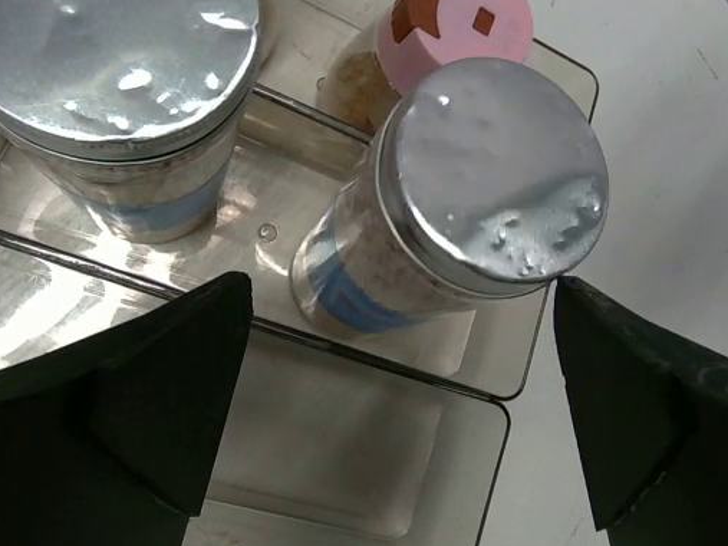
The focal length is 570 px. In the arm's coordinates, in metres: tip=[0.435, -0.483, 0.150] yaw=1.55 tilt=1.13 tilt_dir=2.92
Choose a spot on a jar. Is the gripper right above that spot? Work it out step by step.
Jar: pixel (474, 200)
Going straight down, the gripper lands at: (399, 287)
Gap right in the image: about 0.008 m
Gap up in the image: about 0.018 m
Image right, in the arm's axes = (cos(yaw), sin(yaw)) = (cos(1.55), sin(1.55)) = (0.021, 1.000)
Image up, in the arm's axes = (-sin(yaw), cos(yaw)) = (-1.000, 0.021)
Move = gap right * image right + gap up * image up = 0.008 * (0.021, 1.000) + 0.018 * (-1.000, 0.021) = (-0.018, 0.008) m
Goal = tip + move = (0.435, -0.483) + (-0.018, 0.008) = (0.417, -0.475) m
Distance to move = sqrt((-0.018)^2 + 0.008^2) = 0.01970 m
Lined up (within 0.02 m)? 0.01970 < 0.02, so yes
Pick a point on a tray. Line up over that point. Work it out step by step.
Tray: pixel (295, 157)
Going straight down, the gripper lands at: (399, 287)
Gap right in the image: about -0.009 m
Gap up in the image: about 0.073 m
Image right, in the arm's axes = (cos(yaw), sin(yaw)) = (cos(1.55), sin(1.55)) = (0.021, 1.000)
Image up, in the arm's axes = (-sin(yaw), cos(yaw)) = (-1.000, 0.021)
Move = gap right * image right + gap up * image up = -0.009 * (0.021, 1.000) + 0.073 * (-1.000, 0.021) = (-0.073, -0.007) m
Goal = tip + move = (0.435, -0.483) + (-0.073, -0.007) = (0.362, -0.490) m
Distance to move = sqrt((-0.073)^2 + (-0.007)^2) = 0.073 m
Lined up before the move (within 0.02 m)? 0.073 >= 0.02, so no
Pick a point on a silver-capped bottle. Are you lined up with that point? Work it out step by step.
Silver-capped bottle: pixel (117, 3)
Going straight down, the gripper lands at: (399, 287)
Gap right in the image: about -0.069 m
Gap up in the image: about 0.049 m
Image right, in the arm's axes = (cos(yaw), sin(yaw)) = (cos(1.55), sin(1.55)) = (0.021, 1.000)
Image up, in the arm's axes = (-sin(yaw), cos(yaw)) = (-1.000, 0.021)
Move = gap right * image right + gap up * image up = -0.069 * (0.021, 1.000) + 0.049 * (-1.000, 0.021) = (-0.050, -0.068) m
Goal = tip + move = (0.435, -0.483) + (-0.050, -0.068) = (0.385, -0.551) m
Distance to move = sqrt((-0.050)^2 + (-0.068)^2) = 0.084 m
Lined up (within 0.02 m)? 0.084 >= 0.02, so no
